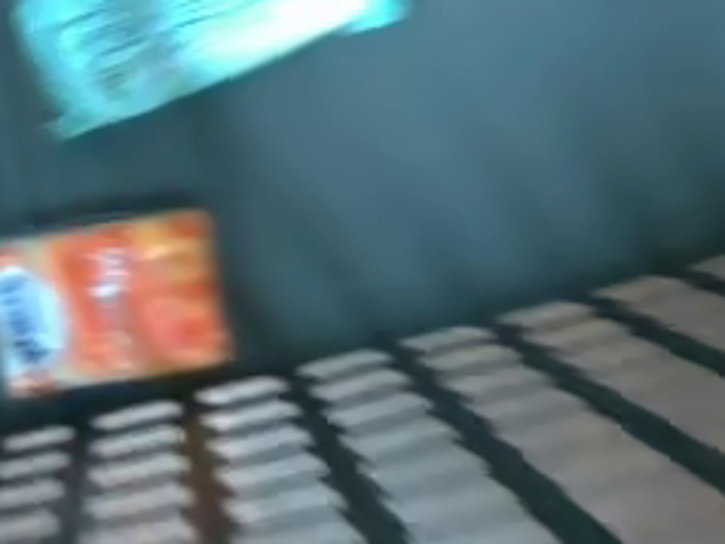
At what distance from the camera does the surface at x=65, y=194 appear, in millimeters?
Looks like 343 millimeters.
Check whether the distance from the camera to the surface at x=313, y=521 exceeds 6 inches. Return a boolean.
True
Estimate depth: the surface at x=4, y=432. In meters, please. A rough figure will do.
Approximately 0.34 meters.
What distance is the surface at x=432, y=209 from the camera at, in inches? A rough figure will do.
15 inches or so.
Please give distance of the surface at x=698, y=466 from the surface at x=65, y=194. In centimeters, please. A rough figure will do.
roughly 22 centimeters
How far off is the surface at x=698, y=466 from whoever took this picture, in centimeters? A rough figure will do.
Somewhere near 23 centimeters.
